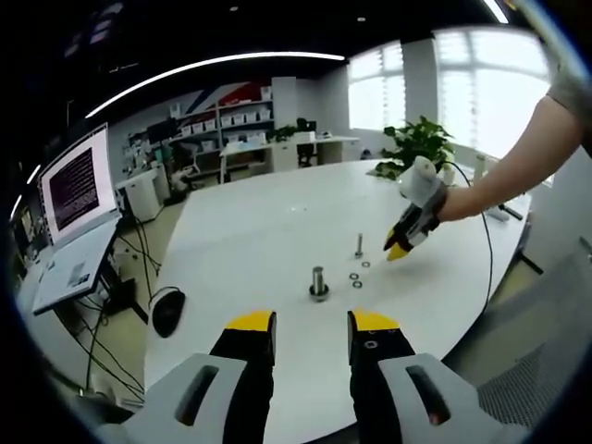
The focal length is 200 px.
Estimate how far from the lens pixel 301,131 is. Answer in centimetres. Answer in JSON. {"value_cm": 343.9}
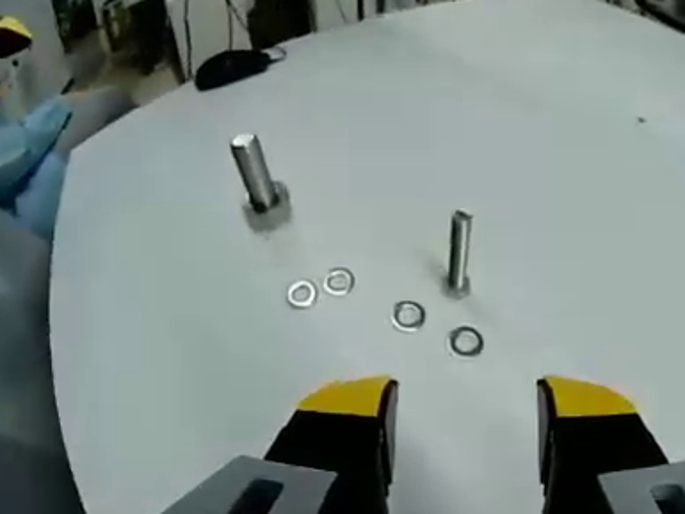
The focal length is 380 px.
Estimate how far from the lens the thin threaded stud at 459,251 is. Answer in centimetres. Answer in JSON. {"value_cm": 17.9}
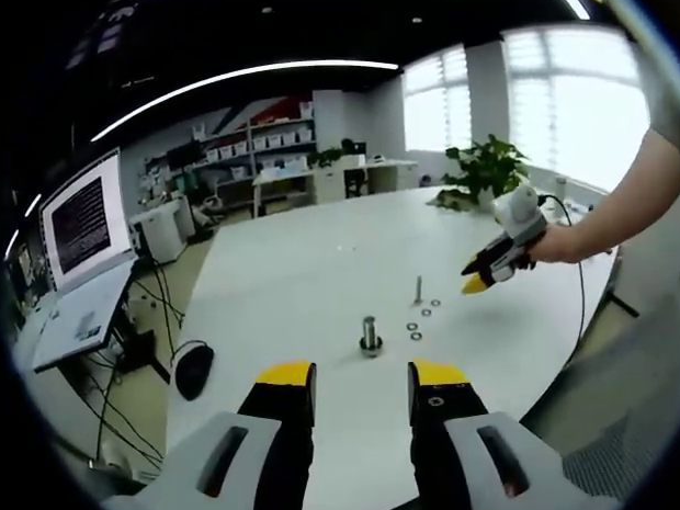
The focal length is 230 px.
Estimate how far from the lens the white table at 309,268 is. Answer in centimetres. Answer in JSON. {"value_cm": 60.7}
